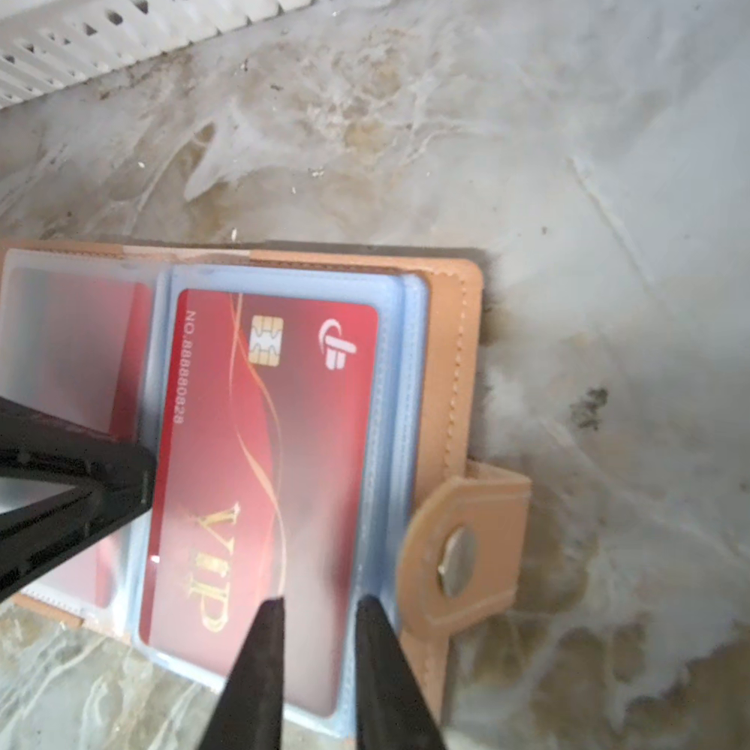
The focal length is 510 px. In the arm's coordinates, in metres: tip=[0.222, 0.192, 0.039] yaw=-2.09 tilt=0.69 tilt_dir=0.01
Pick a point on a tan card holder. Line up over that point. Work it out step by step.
Tan card holder: at (455, 359)
Spot straight below the gripper: (350, 598)
Offset right in the image ≈ 0.023 m
Offset up in the image ≈ 0.048 m
Image right, in the arm's axes = (cos(yaw), sin(yaw)) = (cos(-2.09), sin(-2.09)) = (-0.496, -0.868)
Image up, in the arm's axes = (-sin(yaw), cos(yaw)) = (0.868, -0.496)
Move = offset right * image right + offset up * image up = 0.023 * (-0.496, -0.868) + 0.048 * (0.868, -0.496) = (0.030, -0.044) m
Goal = tip + move = (0.222, 0.192) + (0.030, -0.044) = (0.252, 0.148) m
Length of the move = sqrt(0.030^2 + (-0.044)^2) = 0.053 m
Lined up before the move (within 0.02 m)? 0.053 >= 0.02, so no
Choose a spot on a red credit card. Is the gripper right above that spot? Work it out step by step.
Red credit card: at (273, 437)
Spot straight below the gripper: (350, 598)
Offset right in the image ≈ -0.018 m
Offset up in the image ≈ 0.031 m
Image right, in the arm's axes = (cos(yaw), sin(yaw)) = (cos(-2.09), sin(-2.09)) = (-0.496, -0.868)
Image up, in the arm's axes = (-sin(yaw), cos(yaw)) = (0.868, -0.496)
Move = offset right * image right + offset up * image up = -0.018 * (-0.496, -0.868) + 0.031 * (0.868, -0.496) = (0.036, 0.000) m
Goal = tip + move = (0.222, 0.192) + (0.036, 0.000) = (0.258, 0.192) m
Length of the move = sqrt(0.036^2 + 0.000^2) = 0.036 m
Lined up (within 0.02 m)? 0.036 >= 0.02, so no
